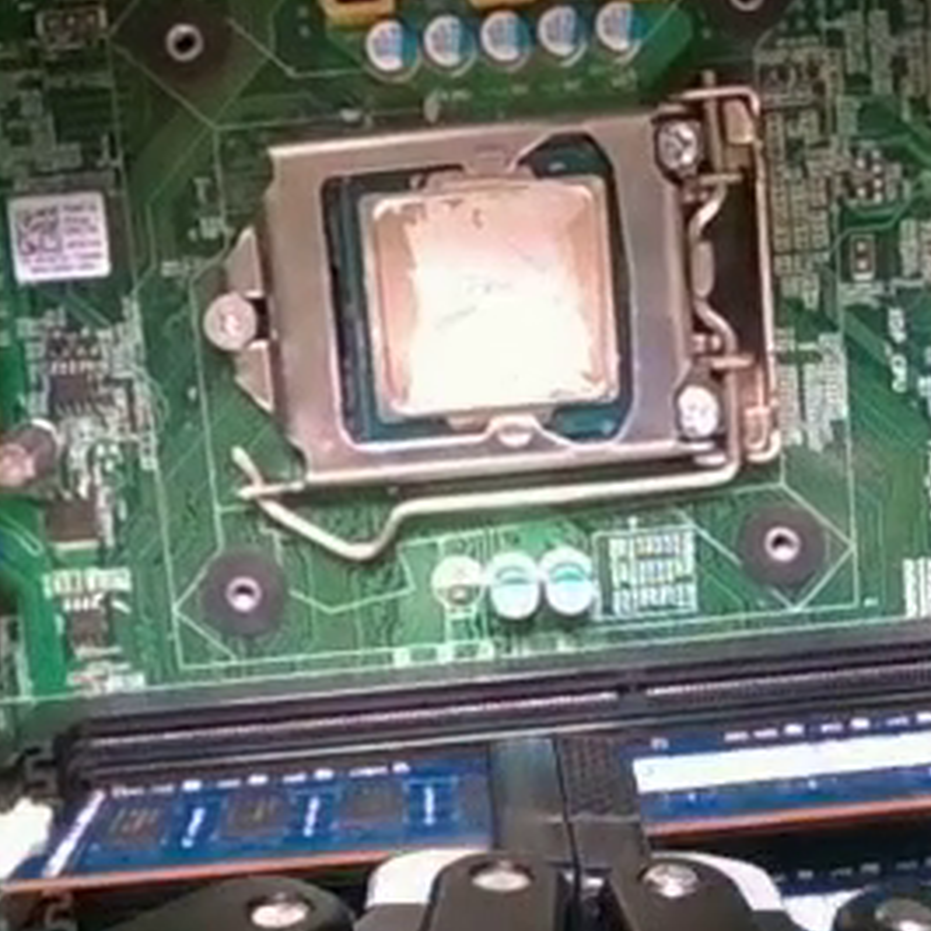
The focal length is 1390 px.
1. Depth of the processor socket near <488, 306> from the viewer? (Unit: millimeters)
183 mm
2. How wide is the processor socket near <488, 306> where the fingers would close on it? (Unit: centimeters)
5.1 cm
